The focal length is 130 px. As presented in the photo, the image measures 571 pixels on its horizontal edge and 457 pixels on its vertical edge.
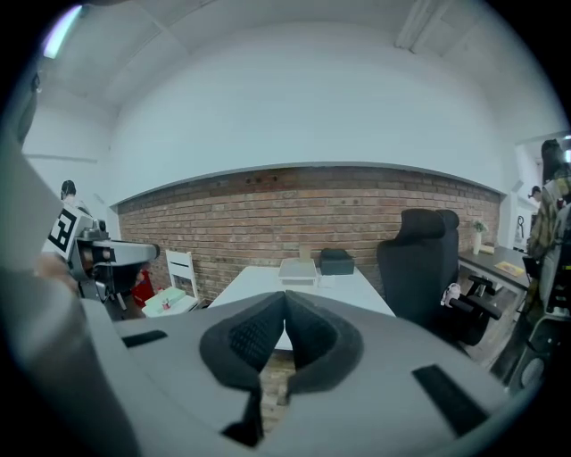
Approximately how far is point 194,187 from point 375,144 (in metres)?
1.314

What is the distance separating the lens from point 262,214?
0.911 metres

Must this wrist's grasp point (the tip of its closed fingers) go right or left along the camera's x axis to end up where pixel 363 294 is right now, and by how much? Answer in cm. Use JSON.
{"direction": "right", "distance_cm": 38.9}

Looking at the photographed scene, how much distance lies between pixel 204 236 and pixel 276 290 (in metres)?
0.739

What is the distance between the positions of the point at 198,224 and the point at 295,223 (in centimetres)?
79.1

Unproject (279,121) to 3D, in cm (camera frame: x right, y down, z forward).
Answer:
(-3.2, -62.4, 67.4)

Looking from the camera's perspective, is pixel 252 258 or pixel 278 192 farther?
pixel 252 258

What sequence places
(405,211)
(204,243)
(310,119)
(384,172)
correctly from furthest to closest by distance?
(204,243) → (384,172) → (310,119) → (405,211)

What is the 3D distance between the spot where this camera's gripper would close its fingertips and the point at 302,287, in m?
0.600

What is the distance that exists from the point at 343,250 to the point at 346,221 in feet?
0.629

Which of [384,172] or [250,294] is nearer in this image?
[250,294]

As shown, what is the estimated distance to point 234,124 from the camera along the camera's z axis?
2.317 ft

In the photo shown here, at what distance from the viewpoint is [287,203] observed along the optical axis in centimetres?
87.7

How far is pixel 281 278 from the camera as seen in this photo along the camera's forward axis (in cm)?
64.1

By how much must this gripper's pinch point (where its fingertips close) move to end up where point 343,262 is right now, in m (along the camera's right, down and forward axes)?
(0.356, 0.161, 0.653)

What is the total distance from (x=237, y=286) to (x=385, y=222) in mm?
1037

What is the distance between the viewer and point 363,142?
2.067 ft

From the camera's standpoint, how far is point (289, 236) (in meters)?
0.906

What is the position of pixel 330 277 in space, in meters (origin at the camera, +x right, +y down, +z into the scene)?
(0.276, 0.302, 0.766)

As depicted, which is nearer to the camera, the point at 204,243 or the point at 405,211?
the point at 405,211

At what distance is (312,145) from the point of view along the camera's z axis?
67.3 cm

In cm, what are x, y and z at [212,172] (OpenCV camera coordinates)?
(-46.6, -35.3, 77.1)

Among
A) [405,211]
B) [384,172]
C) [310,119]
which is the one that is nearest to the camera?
[405,211]

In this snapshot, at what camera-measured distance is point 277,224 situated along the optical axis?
90.6cm

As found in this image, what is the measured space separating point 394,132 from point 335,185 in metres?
0.520

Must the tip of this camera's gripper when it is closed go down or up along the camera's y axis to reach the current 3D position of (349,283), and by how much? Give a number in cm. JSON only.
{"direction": "down", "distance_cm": 25.7}

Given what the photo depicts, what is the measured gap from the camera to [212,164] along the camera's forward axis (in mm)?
761
